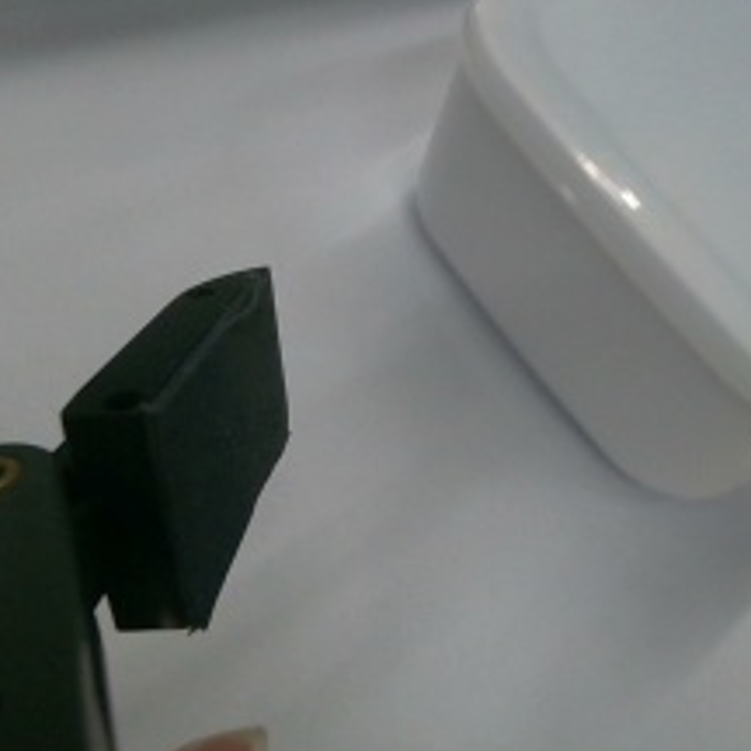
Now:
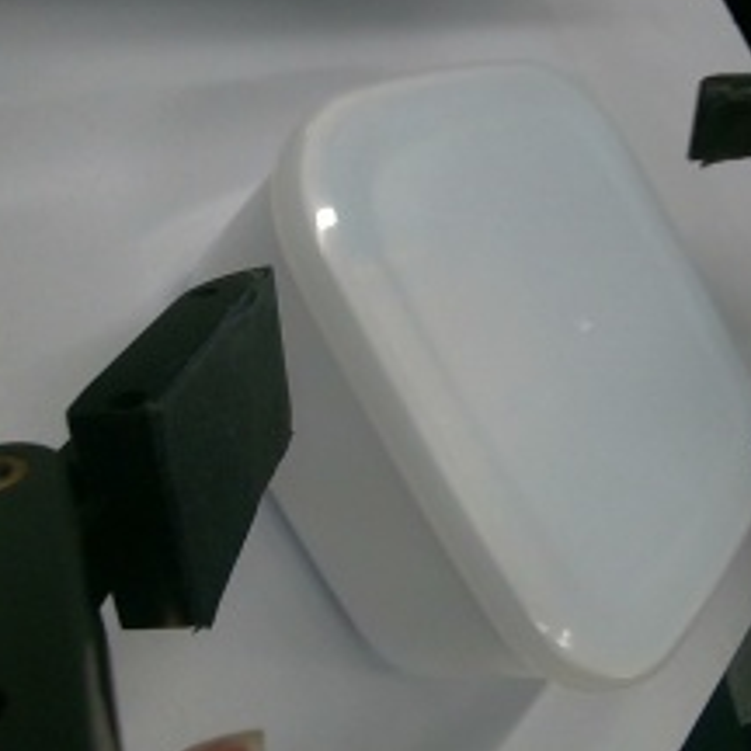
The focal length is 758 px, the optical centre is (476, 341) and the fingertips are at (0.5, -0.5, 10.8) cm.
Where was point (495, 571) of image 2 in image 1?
[717, 323]
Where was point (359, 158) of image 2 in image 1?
[529, 10]
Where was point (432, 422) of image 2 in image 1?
[630, 199]
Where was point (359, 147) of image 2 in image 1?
[527, 3]
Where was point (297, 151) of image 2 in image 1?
[473, 15]
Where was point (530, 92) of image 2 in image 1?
out of view
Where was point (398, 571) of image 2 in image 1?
[633, 379]
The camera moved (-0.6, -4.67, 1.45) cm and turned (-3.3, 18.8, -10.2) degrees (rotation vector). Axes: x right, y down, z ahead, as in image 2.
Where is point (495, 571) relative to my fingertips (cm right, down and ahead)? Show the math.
In image 1: (717, 323)
Lens distortion: small
Corrected for the turn = (717, 323) rotated by (3.3, -18.8, 10.2) degrees = (465, 300)
Parallax in y = 300 - 571 = -271 px
Pixels from centre = 300 - 341 = -41 px
Depth = (focal length * move down - pixels from centre * move ahead) / parallax = (758 * (-4.67) - (-41) * 1.45) / (-271) = (-3539.86 - (-59.45)) / (-271) = -3480.41 / (-271) = 12.8 cm
Right of the camera = (x - centre x) * depth / focal length = (495 - 476) * 12.8 / 758 = 0.3 cm
Down from the camera = (y - centre y) * depth / focal length = (571 - 341) * 12.8 / 758 = 3.9 cm
From the fingertips = (right, down, depth) - fingertips = (0.3, 3.9, 12.8) - (0.5, -0.5, 10.8) = (-0.2, 4.4, 2.0) cm
Would closing now pinch that exact spot? no
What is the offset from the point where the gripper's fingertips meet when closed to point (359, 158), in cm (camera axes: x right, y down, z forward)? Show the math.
In image 1: (529, 10)
Lens distortion: small
Corrected for the turn = (529, 10) rotated by (3.3, -18.8, 10.2) degrees = (341, -58)
Parallax in y = -58 - 158 = -216 px
Pixels from centre = -58 - 341 = -399 px
Depth = (focal length * move down - pixels from centre * move ahead) / parallax = (758 * (-4.67) - (-399) * 1.45) / (-216) = (-3539.86 - (-578.55)) / (-216) = -2961.31 / (-216) = 13.7 cm
Right of the camera = (x - centre x) * depth / focal length = (359 - 476) * 13.7 / 758 = -2.1 cm
Down from the camera = (y - centre y) * depth / focal length = (158 - 341) * 13.7 / 758 = -3.3 cm
From the fingertips = (right, down, depth) - fingertips = (-2.1, -3.3, 13.7) - (0.5, -0.5, 10.8) = (-2.6, -2.8, 2.9) cm
Would closing now pinch that exact spot? no
